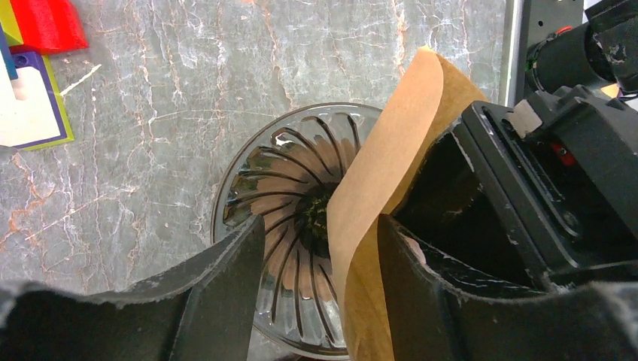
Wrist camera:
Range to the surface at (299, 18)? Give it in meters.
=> 0.296 meters
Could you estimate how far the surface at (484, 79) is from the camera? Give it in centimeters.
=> 33.6 centimeters
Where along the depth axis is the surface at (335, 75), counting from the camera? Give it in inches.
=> 11.8 inches
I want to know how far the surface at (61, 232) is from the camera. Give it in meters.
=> 0.246 meters
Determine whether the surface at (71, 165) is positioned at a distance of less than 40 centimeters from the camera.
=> Yes
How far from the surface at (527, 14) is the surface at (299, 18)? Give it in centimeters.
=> 24.6 centimeters
